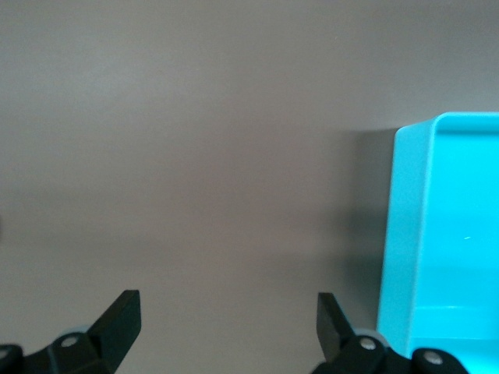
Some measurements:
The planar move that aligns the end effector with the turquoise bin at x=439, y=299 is 28.2 cm right and 12.9 cm down.
